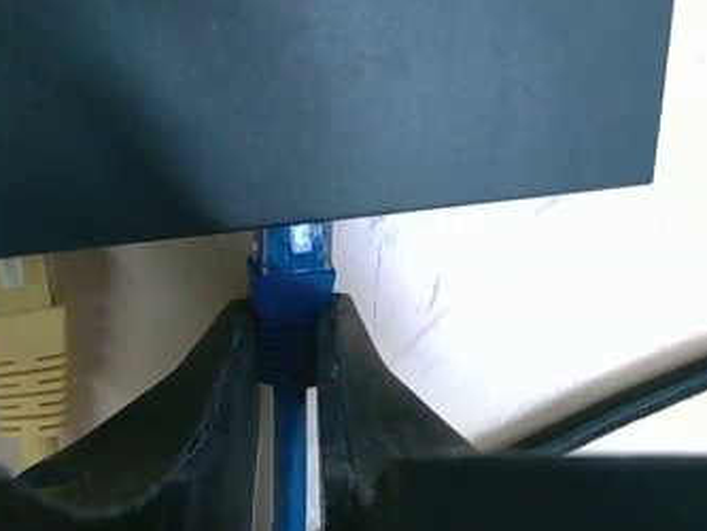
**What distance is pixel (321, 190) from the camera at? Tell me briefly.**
Close to 11.5 cm.

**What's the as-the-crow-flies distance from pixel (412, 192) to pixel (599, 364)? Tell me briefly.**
Close to 7.1 cm.

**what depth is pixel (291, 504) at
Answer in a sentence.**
That's 14.1 cm.

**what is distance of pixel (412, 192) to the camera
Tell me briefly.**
Around 11.8 cm.

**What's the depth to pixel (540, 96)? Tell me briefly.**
Around 11.7 cm.

